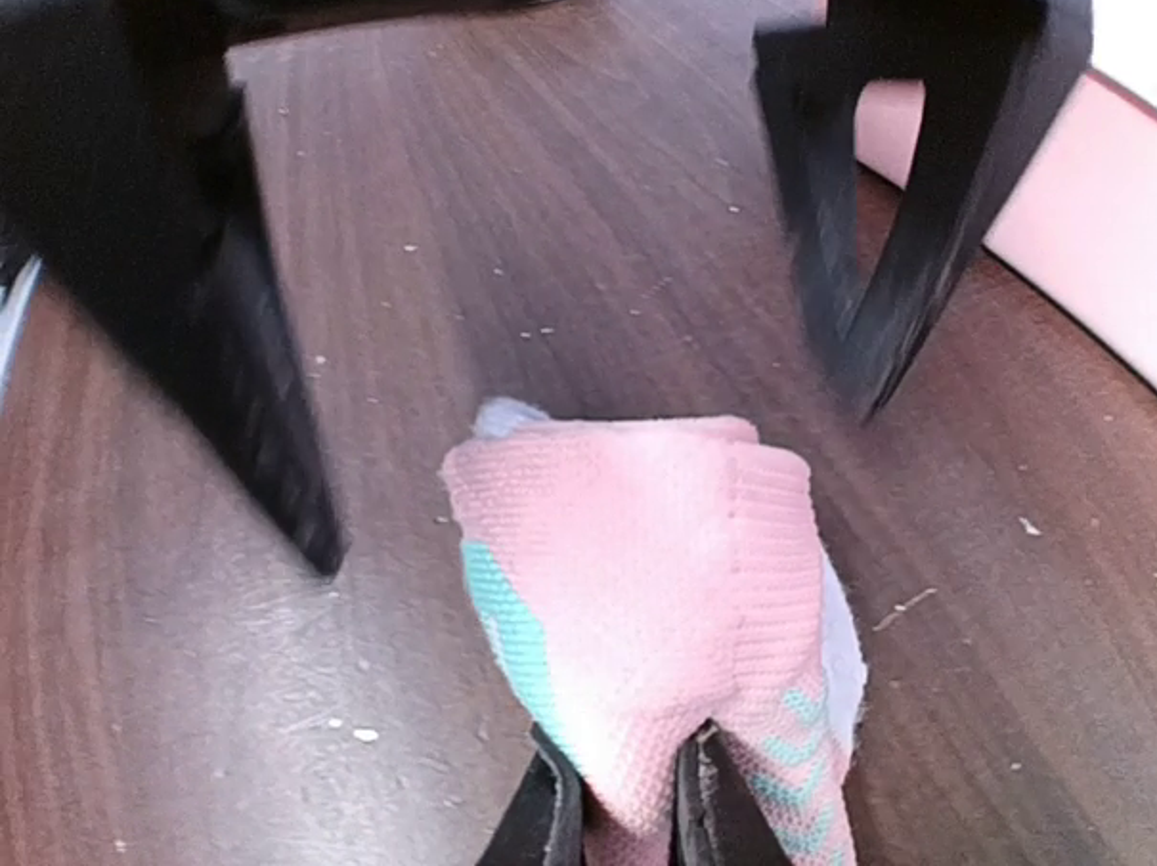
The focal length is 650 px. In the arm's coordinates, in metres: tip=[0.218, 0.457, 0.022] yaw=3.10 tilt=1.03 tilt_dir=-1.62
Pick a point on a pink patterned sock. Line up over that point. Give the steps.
Pink patterned sock: at (643, 559)
Where the gripper would land: (631, 750)
Offset right in the picture: about 0.002 m
Offset up in the picture: about 0.023 m
Picture right, in the arm's axes = (cos(yaw), sin(yaw)) = (cos(3.10), sin(3.10)) = (-0.999, 0.042)
Picture up, in the arm's axes = (-sin(yaw), cos(yaw)) = (-0.042, -0.999)
Move = offset right * picture right + offset up * picture up = 0.002 * (-0.999, 0.042) + 0.023 * (-0.042, -0.999) = (-0.003, -0.023) m
Target = tip + move = (0.218, 0.457) + (-0.003, -0.023) = (0.215, 0.434) m
Distance to move = sqrt((-0.003)^2 + (-0.023)^2) = 0.023 m
Lined up already (within 0.02 m)? 0.023 >= 0.02, so no
